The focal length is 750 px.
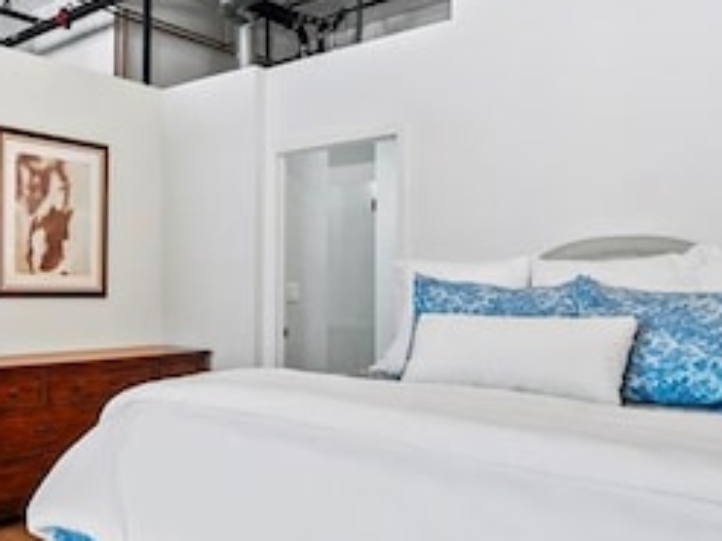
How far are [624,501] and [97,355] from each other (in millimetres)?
3355

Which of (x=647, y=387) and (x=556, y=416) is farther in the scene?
(x=647, y=387)

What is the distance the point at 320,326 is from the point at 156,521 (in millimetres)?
3001

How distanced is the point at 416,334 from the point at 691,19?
5.81 feet

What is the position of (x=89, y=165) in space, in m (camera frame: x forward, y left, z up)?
(4.57, 1.77, 0.69)

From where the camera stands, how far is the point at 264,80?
4.78 meters

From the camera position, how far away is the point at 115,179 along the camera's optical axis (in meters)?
4.77

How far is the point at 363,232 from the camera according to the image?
482 centimetres

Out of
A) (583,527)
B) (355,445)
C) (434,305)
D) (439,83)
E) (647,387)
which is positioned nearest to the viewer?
(583,527)

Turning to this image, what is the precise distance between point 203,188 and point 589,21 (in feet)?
8.02

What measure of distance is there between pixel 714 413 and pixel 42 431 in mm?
2946

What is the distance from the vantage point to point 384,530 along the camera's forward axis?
1.68 meters

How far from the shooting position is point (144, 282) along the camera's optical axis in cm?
501

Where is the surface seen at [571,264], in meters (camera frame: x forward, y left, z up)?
(3.30, -0.78, 0.02)

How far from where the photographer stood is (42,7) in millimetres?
5630

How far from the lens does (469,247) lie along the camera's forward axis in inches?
157

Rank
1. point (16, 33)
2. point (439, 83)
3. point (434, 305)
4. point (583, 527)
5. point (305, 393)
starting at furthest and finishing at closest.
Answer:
point (16, 33), point (439, 83), point (434, 305), point (305, 393), point (583, 527)

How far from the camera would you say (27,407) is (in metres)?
3.61

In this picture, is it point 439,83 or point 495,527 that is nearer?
point 495,527

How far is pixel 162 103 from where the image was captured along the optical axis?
201 inches

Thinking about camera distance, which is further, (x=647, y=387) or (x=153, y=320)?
(x=153, y=320)

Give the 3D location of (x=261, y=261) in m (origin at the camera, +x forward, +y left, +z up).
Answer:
(4.78, 0.67, 0.06)

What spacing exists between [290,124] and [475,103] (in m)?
1.20
